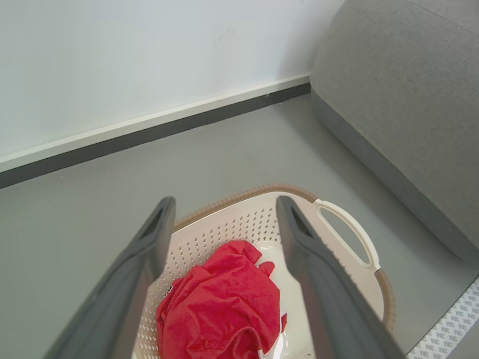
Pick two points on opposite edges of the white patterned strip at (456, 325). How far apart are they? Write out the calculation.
Physical size ≈ 4.5 cm
Opposite edges: (444, 314), (465, 334)
Size in the image = √((465 - 444)² + (334 - 314)²) = 29 px
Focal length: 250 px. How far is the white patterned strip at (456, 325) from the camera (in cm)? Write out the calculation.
Distance from the camera = focal length × physical size / size in the image = 250 × 4.5 / 29 = 38.8 cm
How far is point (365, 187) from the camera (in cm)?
54.4
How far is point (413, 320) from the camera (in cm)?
40.2
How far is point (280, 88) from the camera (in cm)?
64.9
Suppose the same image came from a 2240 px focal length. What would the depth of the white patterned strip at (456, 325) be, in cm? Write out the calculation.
Distance from the camera = focal length × physical size / size in the image = 2240 × 4.5 / 29 = 347.6 cm
